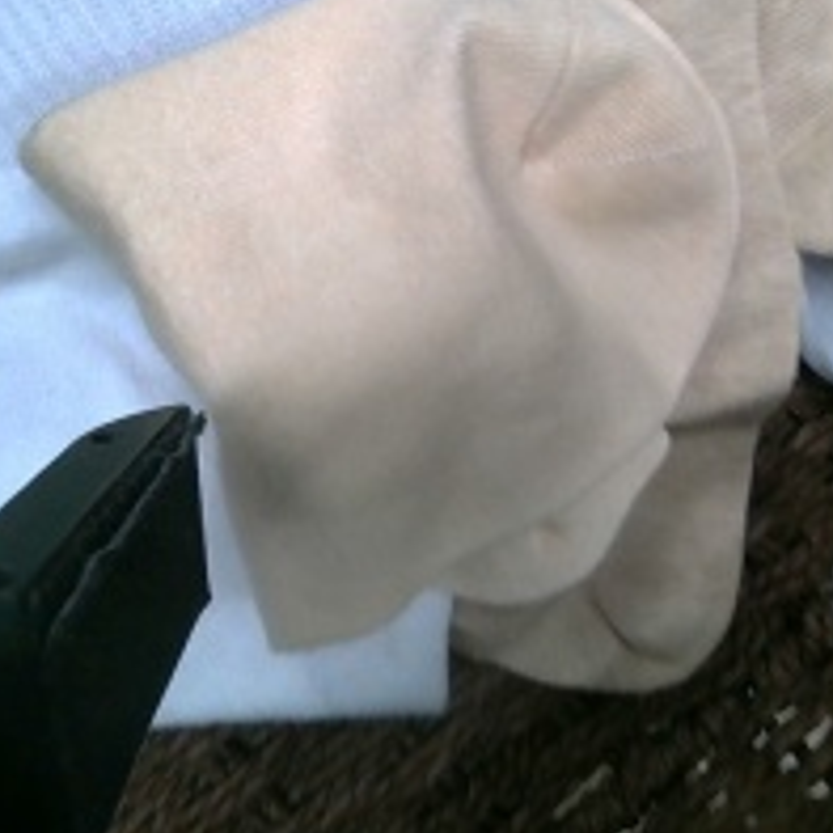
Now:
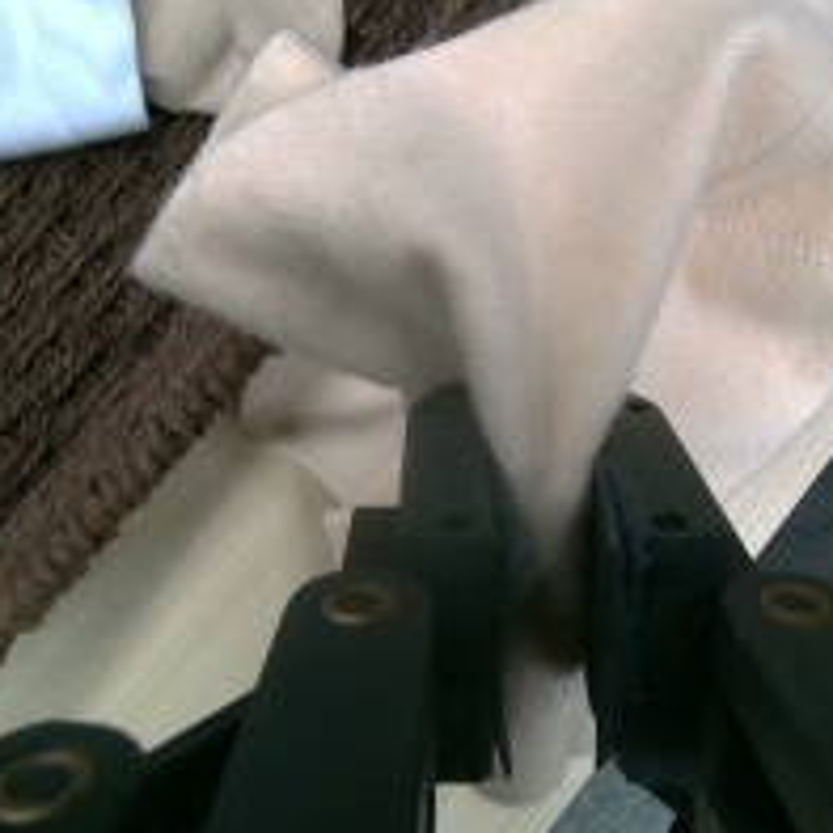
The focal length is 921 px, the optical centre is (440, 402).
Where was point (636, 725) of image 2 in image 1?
on the gripper
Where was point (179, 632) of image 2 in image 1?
out of view
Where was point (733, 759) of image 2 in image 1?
on the gripper
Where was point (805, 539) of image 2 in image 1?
out of view
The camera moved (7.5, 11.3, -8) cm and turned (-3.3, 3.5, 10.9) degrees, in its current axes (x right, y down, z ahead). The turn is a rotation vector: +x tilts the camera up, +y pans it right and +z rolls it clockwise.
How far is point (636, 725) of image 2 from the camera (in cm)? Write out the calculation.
Match in image 1: it moves with the camera, so can't triangulate
Depth by eye ≈ 8.0 cm
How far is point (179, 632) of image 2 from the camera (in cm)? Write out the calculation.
Match in image 1: out of view, so can't triangulate
Depth by eye ≈ 26.6 cm
